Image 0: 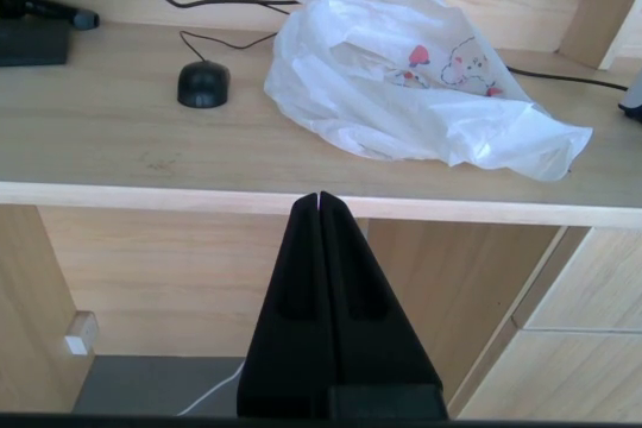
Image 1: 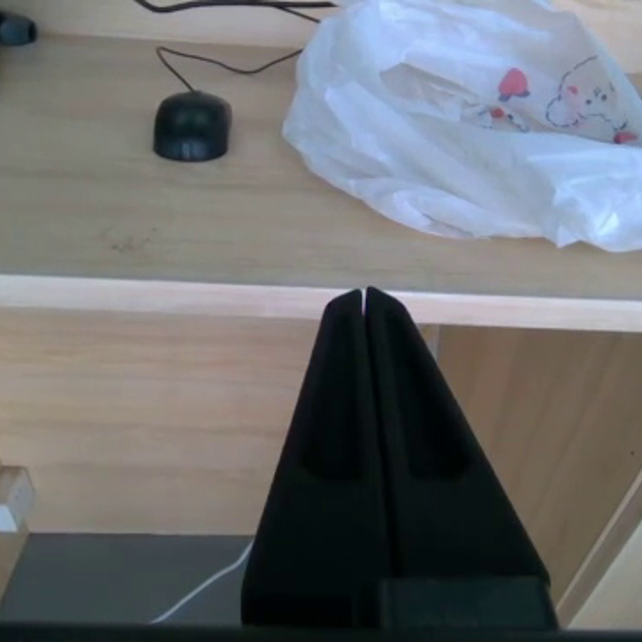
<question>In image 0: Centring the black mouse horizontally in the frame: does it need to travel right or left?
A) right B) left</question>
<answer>A) right</answer>
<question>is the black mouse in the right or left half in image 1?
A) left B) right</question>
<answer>A) left</answer>
